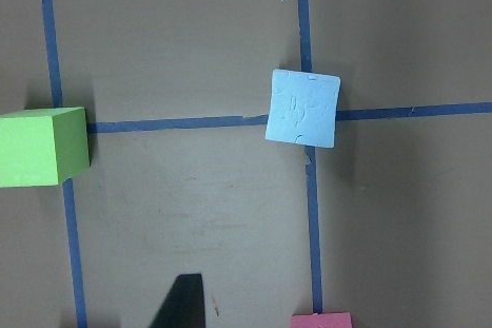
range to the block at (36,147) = 41.0 cm
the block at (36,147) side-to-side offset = Left 24.5 cm
